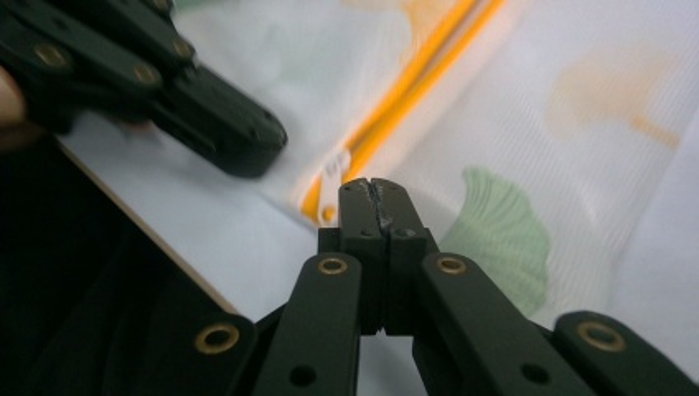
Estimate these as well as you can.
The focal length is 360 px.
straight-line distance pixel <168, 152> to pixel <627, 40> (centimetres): 18
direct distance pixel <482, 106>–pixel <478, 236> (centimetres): 5
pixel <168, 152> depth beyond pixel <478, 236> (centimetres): 4
